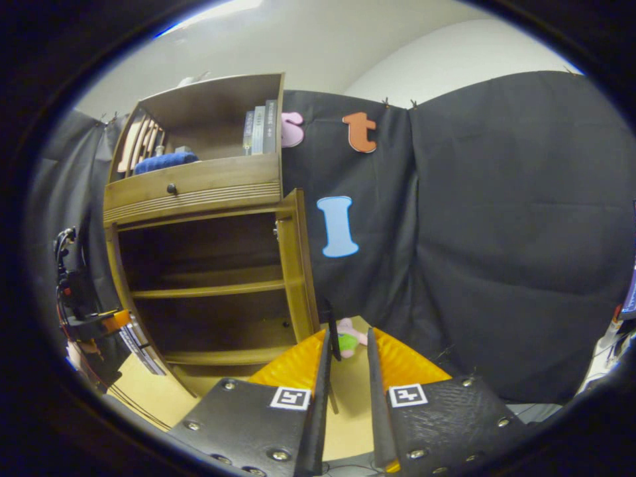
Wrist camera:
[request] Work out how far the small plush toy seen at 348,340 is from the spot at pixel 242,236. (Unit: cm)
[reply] 57.6 cm
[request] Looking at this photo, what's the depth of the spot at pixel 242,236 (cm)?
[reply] 77.7 cm
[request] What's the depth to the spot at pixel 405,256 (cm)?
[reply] 103.5 cm
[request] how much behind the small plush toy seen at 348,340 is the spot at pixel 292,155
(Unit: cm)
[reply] 24.2 cm
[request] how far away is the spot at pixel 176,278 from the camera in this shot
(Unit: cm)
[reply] 64.1 cm
